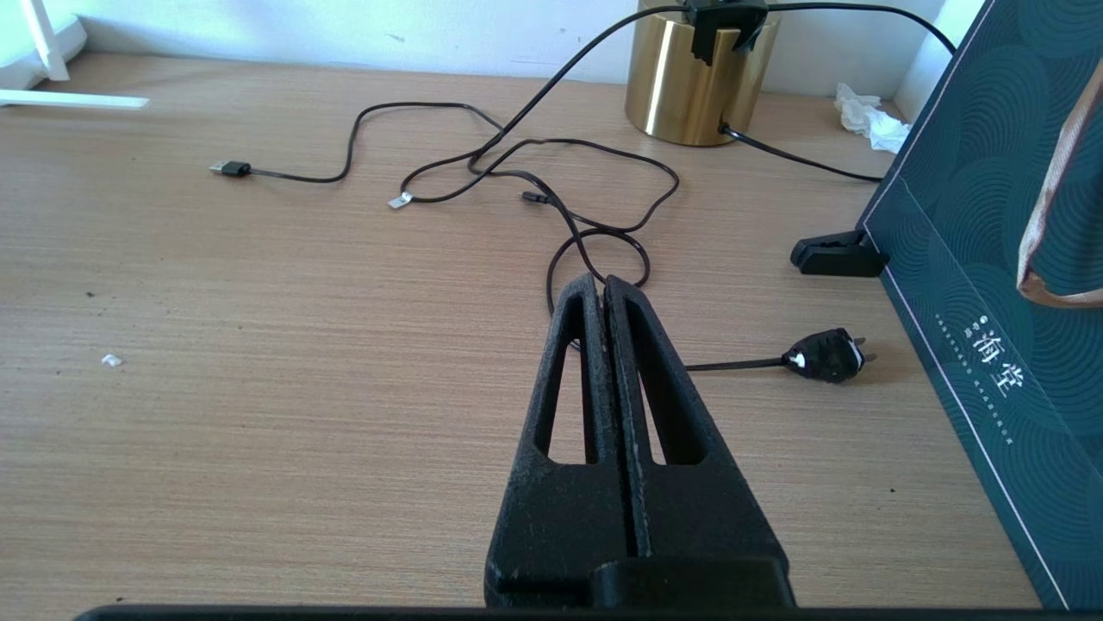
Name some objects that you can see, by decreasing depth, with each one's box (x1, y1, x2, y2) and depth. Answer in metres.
1. crumpled white tissue: [834, 83, 911, 154]; 0.525 m
2. gold metal cylinder: [626, 13, 781, 146]; 0.477 m
3. white plastic stand: [0, 0, 149, 110]; 0.472 m
4. black clip: [790, 230, 889, 277]; 0.394 m
5. black power plug: [686, 328, 876, 383]; 0.330 m
6. dark teal box: [858, 0, 1103, 609]; 0.280 m

